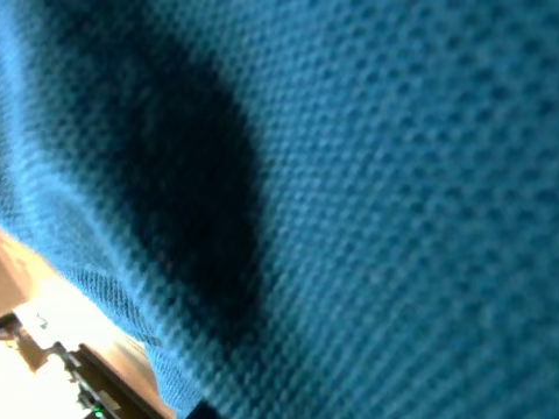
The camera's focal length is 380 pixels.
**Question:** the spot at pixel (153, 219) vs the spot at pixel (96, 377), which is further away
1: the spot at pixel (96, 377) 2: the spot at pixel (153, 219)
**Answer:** 1

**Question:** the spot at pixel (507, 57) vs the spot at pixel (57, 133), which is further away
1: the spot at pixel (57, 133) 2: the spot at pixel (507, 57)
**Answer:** 1

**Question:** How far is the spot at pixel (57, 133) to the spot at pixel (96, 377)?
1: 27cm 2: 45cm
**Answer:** 2

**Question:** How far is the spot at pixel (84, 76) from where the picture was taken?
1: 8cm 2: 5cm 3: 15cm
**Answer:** 1

